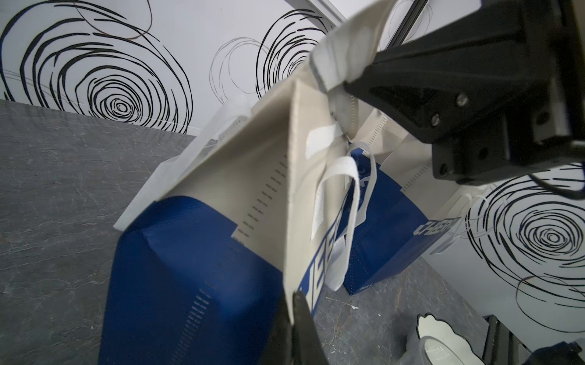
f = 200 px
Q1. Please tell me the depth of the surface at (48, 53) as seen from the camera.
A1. 37.4 centimetres.

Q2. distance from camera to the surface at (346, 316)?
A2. 34.0 centimetres.

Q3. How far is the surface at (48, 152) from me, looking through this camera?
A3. 31.2 centimetres.

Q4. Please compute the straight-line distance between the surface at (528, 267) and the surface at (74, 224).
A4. 93.2 centimetres.

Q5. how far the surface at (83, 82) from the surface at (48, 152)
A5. 19.1 centimetres.

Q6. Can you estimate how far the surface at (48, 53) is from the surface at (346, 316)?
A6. 68.9 centimetres.

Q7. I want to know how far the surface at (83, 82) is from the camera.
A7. 41.7 centimetres.

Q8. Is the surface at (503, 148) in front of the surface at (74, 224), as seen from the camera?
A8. Yes.

